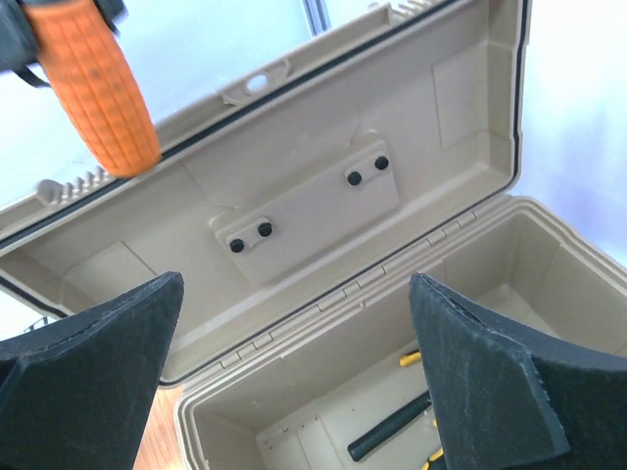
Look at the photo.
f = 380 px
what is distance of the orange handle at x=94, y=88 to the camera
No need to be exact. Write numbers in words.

Thirteen centimetres.

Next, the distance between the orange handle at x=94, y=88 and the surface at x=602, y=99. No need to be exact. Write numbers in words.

Forty-eight centimetres.

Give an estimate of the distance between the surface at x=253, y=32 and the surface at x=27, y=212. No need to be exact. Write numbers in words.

Fifty-seven centimetres.

